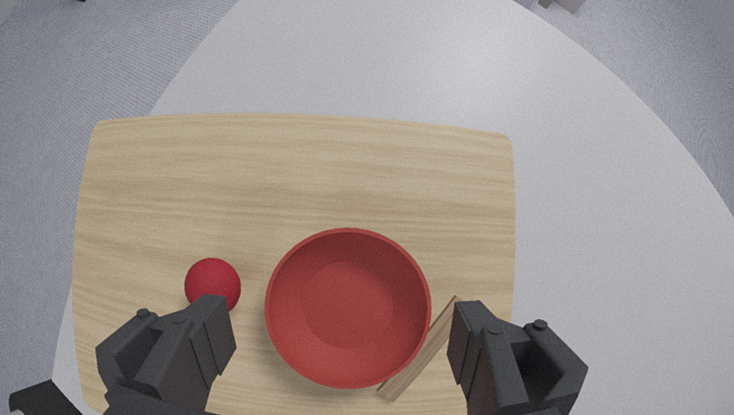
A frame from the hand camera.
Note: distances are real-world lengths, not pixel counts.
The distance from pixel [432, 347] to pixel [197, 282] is 176mm.
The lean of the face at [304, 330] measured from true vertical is 53°.
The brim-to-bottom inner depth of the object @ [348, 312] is 25mm.
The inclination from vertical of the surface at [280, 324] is 35°.
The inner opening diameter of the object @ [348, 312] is 106mm.
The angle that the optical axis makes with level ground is 81°.
